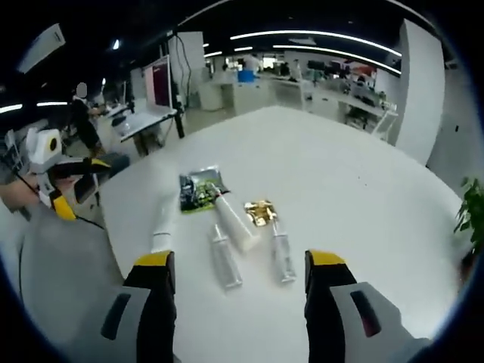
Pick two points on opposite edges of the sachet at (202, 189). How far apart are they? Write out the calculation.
Real size ≈ 11.5 cm
Edge pixels: (180, 196), (223, 184)
Size in pixels = √((223 − 180)² + (196 − 184)²) = 45 px
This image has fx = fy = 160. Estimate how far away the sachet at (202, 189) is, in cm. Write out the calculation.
Distance from the camera = focal length × real size ÷ size in pixels = 160 × 11.5 ÷ 45 = 40.9 cm
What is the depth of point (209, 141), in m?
0.625
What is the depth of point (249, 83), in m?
2.439
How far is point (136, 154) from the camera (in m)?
1.617
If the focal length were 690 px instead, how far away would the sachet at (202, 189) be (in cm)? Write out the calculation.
Distance from the camera = focal length × real size ÷ size in pixels = 690 × 11.5 ÷ 45 = 176.3 cm
